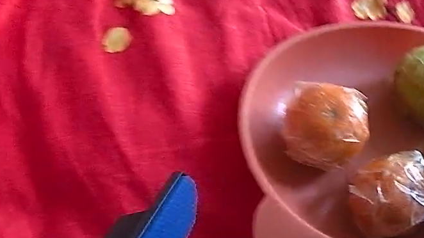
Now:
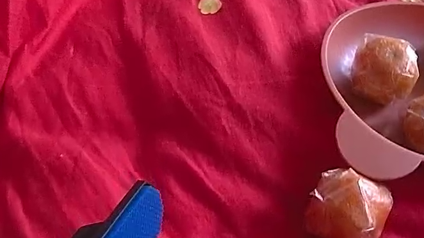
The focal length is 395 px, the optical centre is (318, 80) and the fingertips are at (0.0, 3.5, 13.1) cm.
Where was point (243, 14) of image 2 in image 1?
[152, 53]
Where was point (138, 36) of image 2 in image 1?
[36, 86]
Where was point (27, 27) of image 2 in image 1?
out of view
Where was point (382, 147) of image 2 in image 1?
out of view
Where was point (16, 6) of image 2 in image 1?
out of view
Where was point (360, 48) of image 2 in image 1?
[291, 102]
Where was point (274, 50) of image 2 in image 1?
[186, 102]
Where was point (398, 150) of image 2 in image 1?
out of view
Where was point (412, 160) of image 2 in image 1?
out of view
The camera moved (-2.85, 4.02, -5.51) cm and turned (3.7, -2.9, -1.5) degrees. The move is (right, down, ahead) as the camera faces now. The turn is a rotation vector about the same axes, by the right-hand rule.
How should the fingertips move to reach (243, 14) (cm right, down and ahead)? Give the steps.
Match in image 1: (152, 53)
Lens distortion: too large to triangulate
Depth ≈ 26.1 cm
Right of the camera = (x - centre x) · depth / focal length = (243 - 318) · 26.1 / 395 = -5.0 cm
Down from the camera = (y - centre y) · depth / focal length = (14 - 80) · 26.1 / 395 = -4.4 cm
Offset = (right, down, depth) - fingertips = (-5.0, -4.4, 26.1) - (0.0, 3.5, 13.1) = (-5.0, -7.9, 13.0) cm
Is that point where the fingertips would close? no
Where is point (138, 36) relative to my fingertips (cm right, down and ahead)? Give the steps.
Match in image 1: (36, 86)
Lens distortion: too large to triangulate
Depth ≈ 23.9 cm
Right of the camera ≈ -11.8 cm
Down from the camera ≈ -2.8 cm
Offset = (right, down, depth) - fingertips = (-11.8, -2.8, 23.9) - (0.0, 3.5, 13.1) = (-11.8, -6.3, 10.8) cm
Is that point where the fingertips would close? no
